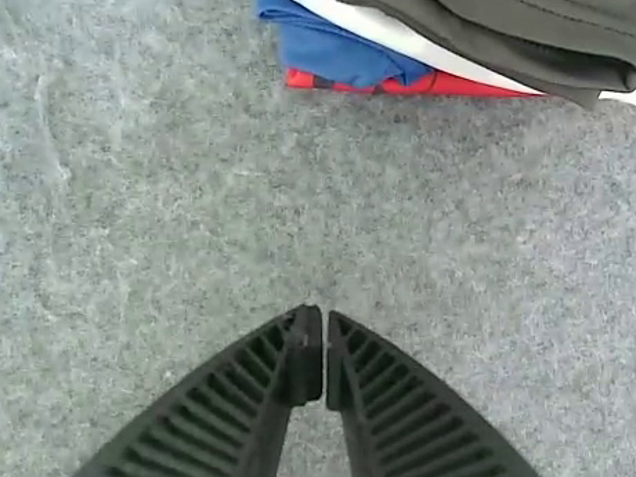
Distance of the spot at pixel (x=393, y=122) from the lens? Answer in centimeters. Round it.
26 centimeters
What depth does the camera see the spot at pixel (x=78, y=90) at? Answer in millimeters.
251 millimeters
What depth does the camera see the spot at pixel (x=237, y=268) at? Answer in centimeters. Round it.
26 centimeters
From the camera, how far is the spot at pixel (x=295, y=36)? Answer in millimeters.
238 millimeters
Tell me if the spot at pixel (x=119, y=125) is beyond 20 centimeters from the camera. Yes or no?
Yes
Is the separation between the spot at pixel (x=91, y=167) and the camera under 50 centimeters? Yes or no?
Yes
